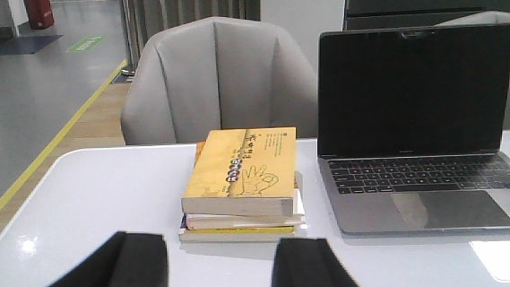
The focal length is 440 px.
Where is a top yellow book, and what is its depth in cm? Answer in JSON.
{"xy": [244, 170], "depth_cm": 62.2}
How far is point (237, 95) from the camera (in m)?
1.095
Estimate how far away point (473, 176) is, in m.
0.676
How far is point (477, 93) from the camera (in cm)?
71.4
